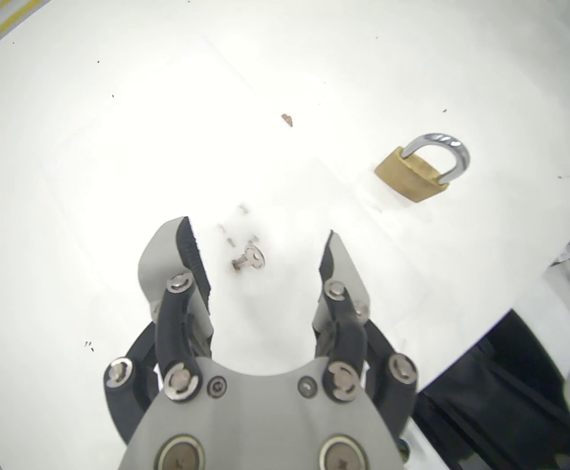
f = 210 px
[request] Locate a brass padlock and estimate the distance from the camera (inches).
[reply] (421, 169), 6 in
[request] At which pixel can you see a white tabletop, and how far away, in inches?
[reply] (134, 133), 8 in
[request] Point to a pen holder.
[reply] I can't find the pen holder in this picture.
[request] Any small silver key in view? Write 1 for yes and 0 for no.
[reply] 1
